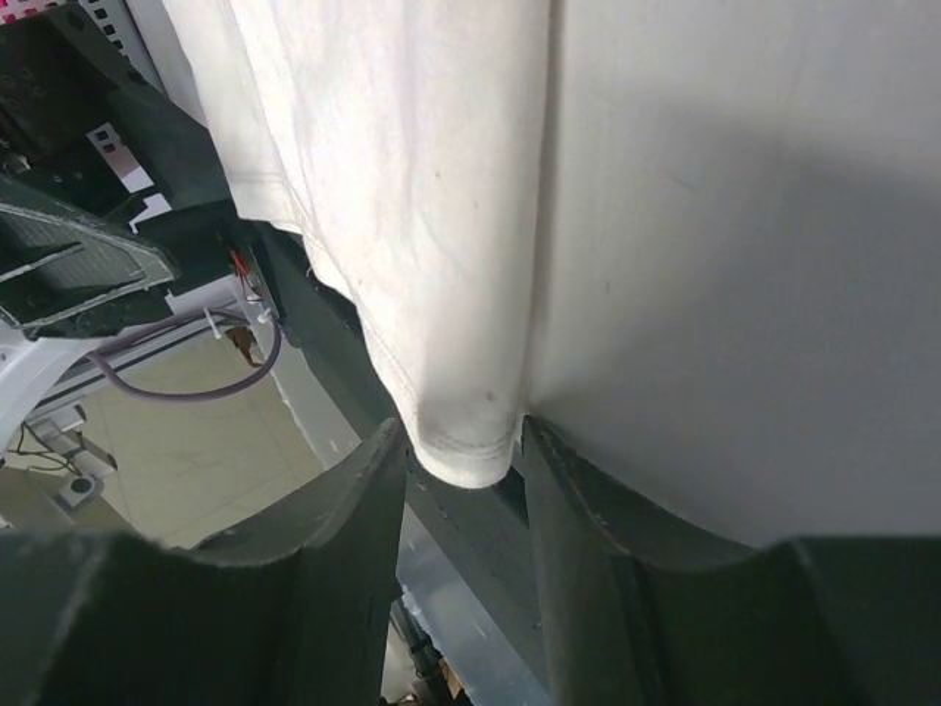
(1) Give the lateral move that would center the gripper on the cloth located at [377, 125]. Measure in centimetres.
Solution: 2.1 cm left
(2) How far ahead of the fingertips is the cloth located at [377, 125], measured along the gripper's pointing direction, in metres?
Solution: 0.047 m
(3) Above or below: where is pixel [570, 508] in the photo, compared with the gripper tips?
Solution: below
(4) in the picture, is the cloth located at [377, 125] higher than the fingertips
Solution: yes
